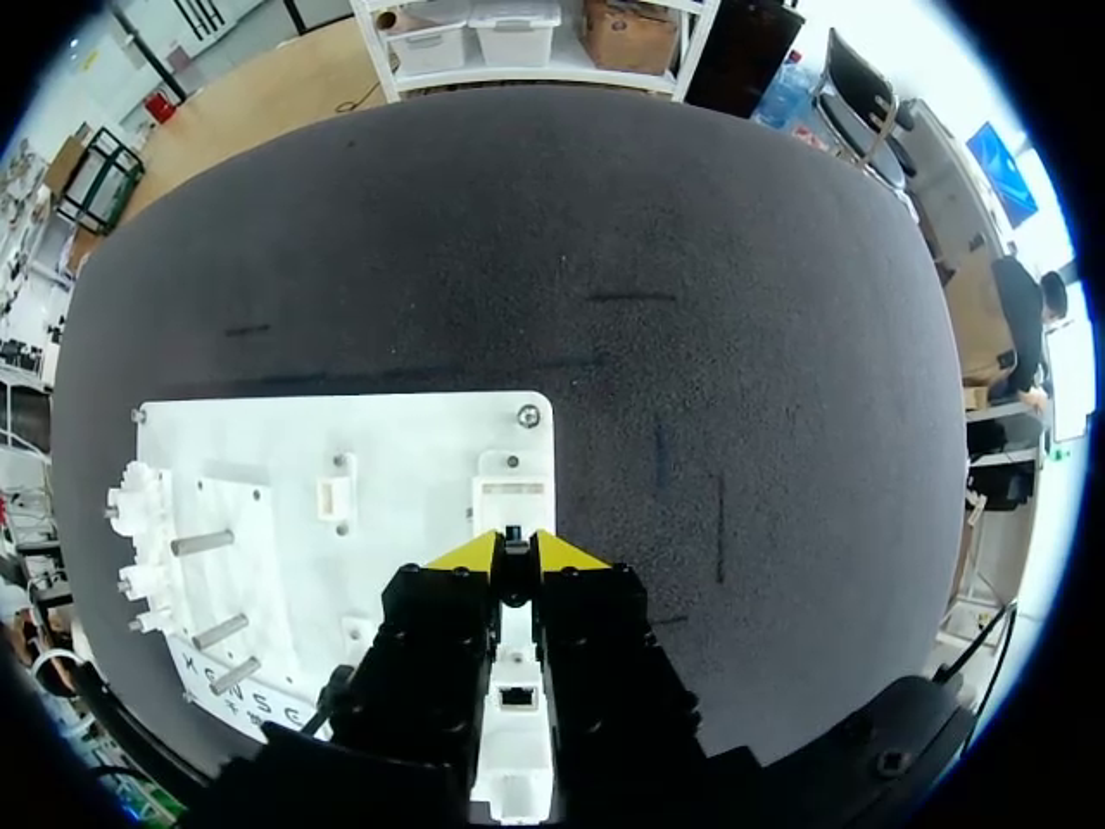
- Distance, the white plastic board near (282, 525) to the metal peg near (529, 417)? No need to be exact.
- Measured point to point, the white plastic board near (282, 525) and the metal peg near (529, 417) are 0.13 meters apart.
